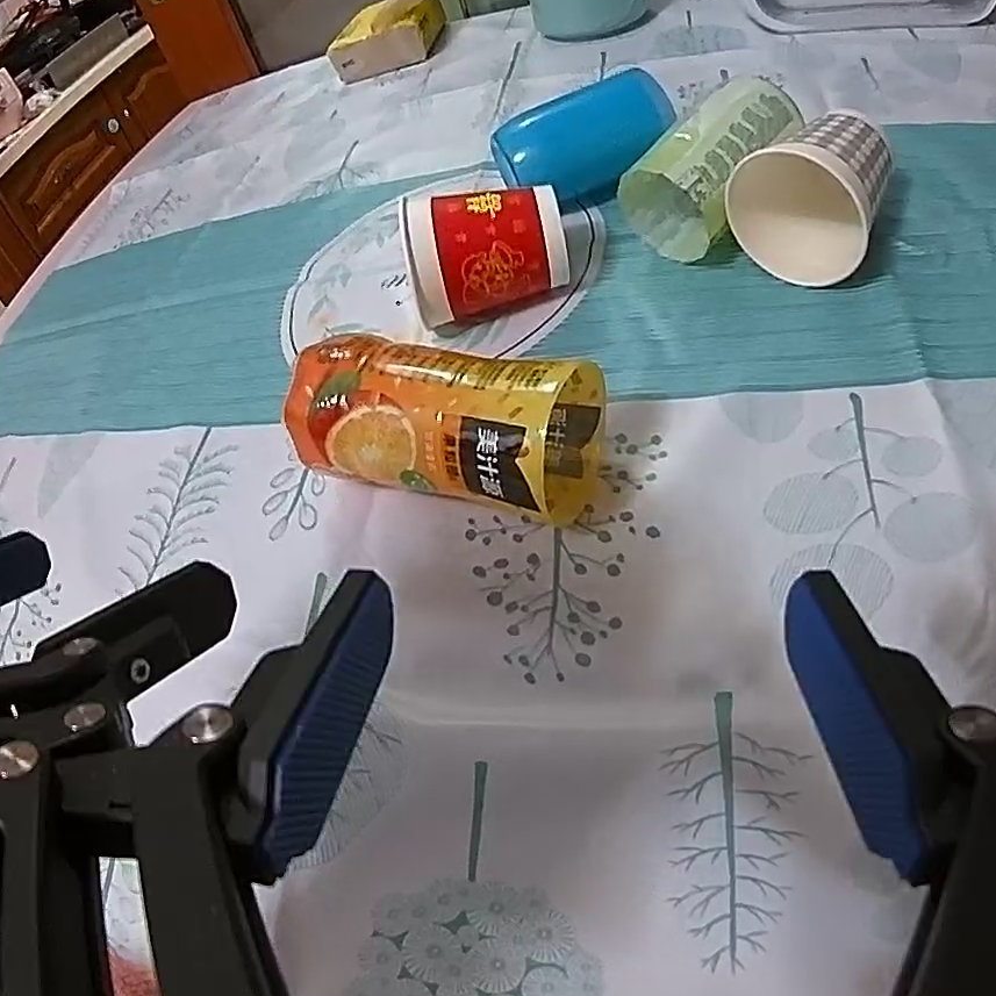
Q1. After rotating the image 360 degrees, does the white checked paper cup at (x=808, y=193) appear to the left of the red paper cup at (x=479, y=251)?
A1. no

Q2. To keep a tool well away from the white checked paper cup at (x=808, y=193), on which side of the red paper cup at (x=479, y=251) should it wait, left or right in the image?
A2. left

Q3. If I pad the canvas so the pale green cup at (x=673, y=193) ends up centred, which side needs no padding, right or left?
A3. left

